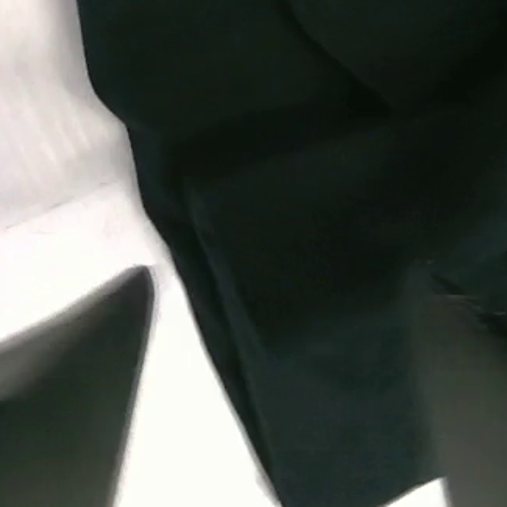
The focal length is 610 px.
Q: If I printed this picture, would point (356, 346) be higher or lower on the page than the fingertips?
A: Lower.
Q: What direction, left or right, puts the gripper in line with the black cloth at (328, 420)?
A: Right.
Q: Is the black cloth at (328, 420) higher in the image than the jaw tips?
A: No.
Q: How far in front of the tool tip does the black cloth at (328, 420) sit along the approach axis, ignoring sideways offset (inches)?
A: 0.2 inches.
